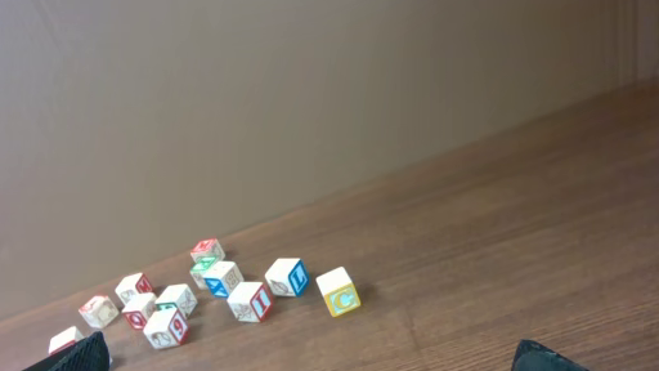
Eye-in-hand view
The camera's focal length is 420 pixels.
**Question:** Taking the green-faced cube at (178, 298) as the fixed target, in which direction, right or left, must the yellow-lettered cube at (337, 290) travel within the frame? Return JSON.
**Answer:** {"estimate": "left"}

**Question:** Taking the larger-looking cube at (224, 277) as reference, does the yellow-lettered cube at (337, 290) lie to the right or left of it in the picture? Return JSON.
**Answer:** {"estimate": "right"}

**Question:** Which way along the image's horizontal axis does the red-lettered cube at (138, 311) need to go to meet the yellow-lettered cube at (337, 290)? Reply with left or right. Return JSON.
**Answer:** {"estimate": "right"}

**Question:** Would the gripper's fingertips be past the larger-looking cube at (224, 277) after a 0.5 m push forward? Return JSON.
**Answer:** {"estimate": true}

